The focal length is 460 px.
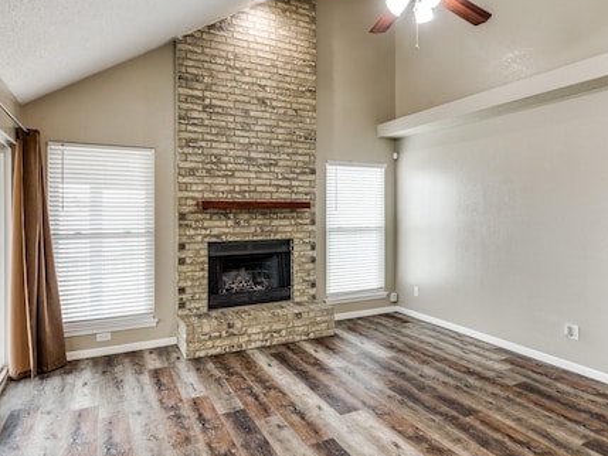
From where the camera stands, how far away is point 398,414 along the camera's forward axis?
3.31 meters

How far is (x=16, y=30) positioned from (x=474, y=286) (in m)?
4.59

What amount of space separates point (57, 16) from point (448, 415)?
3.63 meters

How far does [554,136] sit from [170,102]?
3981 millimetres

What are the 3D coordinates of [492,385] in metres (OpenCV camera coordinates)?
(1.59, 1.33, 3.70)

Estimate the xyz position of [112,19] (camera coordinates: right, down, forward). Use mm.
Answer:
(-1332, -1485, 3383)

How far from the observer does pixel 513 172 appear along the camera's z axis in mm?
4443

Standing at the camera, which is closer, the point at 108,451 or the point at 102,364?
the point at 108,451

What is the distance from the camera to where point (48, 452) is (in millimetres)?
3102

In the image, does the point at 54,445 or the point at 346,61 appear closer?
the point at 54,445

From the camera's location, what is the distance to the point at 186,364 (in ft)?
15.1

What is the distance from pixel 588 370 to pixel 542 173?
6.01ft

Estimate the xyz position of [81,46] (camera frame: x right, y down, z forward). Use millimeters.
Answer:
(-1656, -1383, 3652)

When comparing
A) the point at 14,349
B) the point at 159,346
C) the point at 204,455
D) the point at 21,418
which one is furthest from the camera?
the point at 159,346

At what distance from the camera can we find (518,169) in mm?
4392

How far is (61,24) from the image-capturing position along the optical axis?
3045 millimetres

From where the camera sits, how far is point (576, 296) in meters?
3.86

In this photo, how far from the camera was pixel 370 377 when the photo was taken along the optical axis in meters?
4.05

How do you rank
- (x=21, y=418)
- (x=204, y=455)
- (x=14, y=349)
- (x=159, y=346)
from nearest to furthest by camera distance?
(x=204, y=455) → (x=21, y=418) → (x=14, y=349) → (x=159, y=346)

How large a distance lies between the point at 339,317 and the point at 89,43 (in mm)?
4144

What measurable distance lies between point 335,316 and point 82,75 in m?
3.86

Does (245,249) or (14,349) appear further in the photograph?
(245,249)

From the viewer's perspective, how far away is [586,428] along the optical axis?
2904 mm
